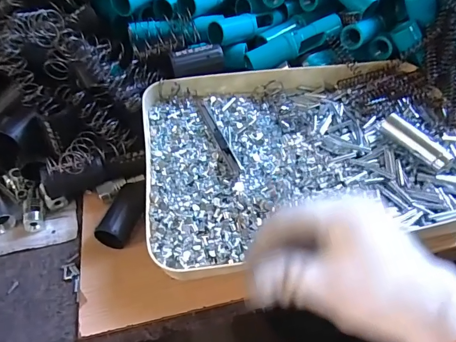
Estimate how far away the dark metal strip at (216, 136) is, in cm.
39.6
